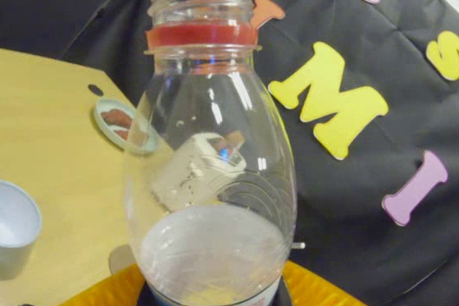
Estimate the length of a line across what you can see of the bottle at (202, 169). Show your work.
Actual size: about 5.4 cm
Opposite edges: (124, 169), (293, 169)
Size in pixels = 293 - 124 = 169 px
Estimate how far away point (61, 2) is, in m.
0.761
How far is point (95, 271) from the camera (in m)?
0.313
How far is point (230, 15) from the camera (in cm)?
6.9
